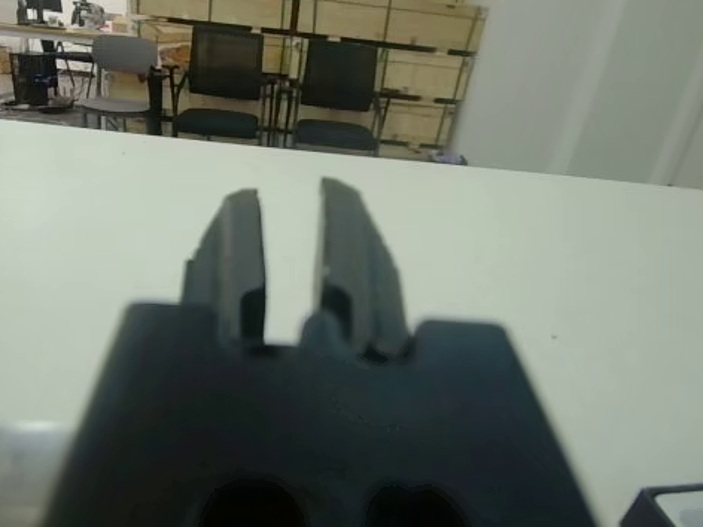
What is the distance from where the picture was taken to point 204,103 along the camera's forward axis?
2458 millimetres

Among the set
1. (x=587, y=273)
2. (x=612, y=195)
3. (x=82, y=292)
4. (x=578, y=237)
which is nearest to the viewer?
(x=82, y=292)

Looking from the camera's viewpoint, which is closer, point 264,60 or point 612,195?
point 612,195

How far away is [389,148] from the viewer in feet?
9.147

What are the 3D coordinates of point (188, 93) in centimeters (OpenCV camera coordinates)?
(-95.1, -100.3, 241.8)

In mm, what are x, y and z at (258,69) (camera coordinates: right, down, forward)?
(-529, -1120, 2413)

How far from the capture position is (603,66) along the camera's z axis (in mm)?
2170

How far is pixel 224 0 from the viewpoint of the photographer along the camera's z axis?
94.76 inches

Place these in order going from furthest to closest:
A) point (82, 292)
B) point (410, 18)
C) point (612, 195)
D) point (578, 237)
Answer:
1. point (410, 18)
2. point (612, 195)
3. point (578, 237)
4. point (82, 292)

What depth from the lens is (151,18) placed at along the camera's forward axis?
2.386 meters

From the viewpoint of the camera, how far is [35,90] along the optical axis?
2.649m

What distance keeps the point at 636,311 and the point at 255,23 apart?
8.827 feet

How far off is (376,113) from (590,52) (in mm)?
1098

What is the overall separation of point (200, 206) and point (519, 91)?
98.87 inches

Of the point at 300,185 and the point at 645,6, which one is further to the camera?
the point at 645,6

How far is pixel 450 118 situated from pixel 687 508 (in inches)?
110.53

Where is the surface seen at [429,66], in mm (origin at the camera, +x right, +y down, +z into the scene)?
(462, -1172, 2622)

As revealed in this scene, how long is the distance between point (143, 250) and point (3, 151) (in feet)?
1.028

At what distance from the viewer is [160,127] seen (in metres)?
2.250

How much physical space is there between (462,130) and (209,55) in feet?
5.231

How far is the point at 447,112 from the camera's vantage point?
2745 mm

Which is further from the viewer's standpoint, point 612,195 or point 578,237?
point 612,195

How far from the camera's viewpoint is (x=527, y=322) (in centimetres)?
31.8
